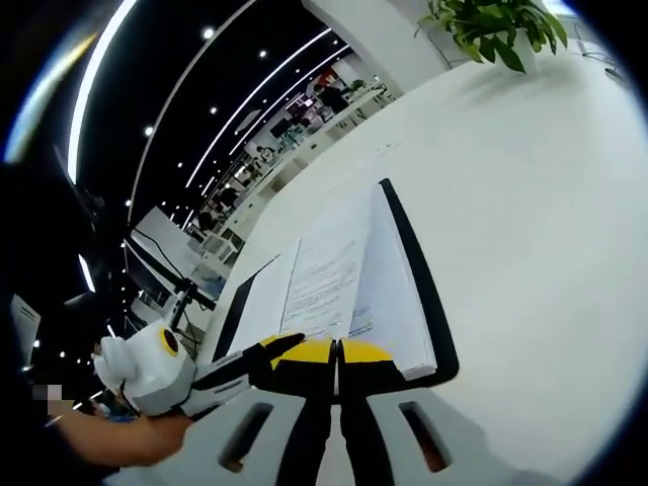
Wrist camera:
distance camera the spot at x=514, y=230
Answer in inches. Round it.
Approximately 5 in.
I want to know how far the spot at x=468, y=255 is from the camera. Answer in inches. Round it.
Close to 6 in.
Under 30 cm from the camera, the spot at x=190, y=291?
no
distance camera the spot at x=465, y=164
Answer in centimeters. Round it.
23 cm.
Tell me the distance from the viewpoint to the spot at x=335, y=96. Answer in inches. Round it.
Estimated at 142 in.
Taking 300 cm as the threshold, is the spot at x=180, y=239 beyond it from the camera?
yes
